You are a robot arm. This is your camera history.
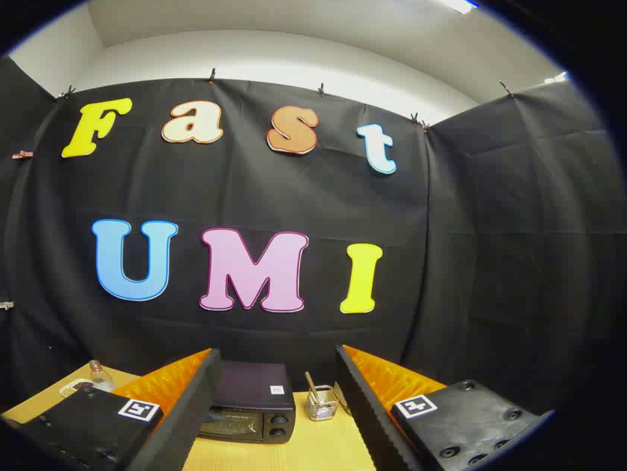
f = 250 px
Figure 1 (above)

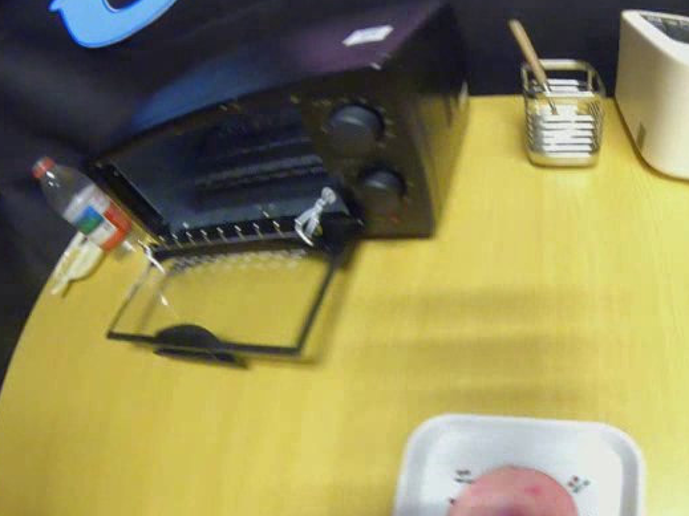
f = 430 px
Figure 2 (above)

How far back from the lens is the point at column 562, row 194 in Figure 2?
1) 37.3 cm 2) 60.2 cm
1)
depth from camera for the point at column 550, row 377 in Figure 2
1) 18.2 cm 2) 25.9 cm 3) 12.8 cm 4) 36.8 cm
2)
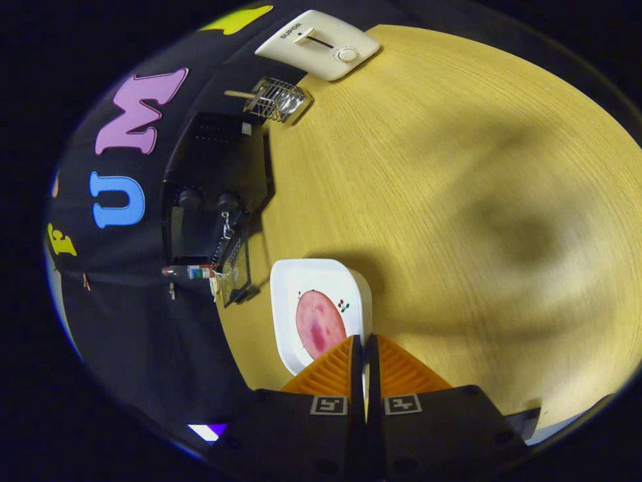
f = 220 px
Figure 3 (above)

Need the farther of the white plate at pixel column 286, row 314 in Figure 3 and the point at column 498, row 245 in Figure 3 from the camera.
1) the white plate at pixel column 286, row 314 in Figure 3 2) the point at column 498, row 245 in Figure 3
1)
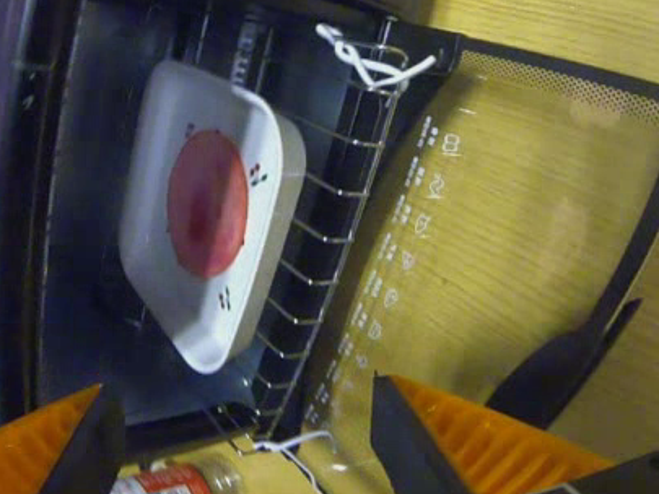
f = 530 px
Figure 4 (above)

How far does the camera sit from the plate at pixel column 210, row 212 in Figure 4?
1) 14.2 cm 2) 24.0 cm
2)
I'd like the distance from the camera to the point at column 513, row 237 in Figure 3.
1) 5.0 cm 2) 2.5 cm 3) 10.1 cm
3)
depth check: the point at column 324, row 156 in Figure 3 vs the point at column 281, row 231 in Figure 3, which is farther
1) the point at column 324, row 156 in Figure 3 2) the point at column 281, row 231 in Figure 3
2)
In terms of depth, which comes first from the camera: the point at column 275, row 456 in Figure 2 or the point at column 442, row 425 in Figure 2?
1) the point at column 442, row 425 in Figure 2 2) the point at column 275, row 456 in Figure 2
1)
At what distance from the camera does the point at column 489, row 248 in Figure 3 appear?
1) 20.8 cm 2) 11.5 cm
2)
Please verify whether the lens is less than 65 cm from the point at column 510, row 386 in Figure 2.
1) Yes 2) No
1)
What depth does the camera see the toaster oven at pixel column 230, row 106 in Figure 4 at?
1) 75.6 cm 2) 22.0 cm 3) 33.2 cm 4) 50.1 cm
2)
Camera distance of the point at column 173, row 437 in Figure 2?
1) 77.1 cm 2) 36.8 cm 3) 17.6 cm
2)
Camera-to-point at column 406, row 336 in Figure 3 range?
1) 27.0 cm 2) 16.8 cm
2)
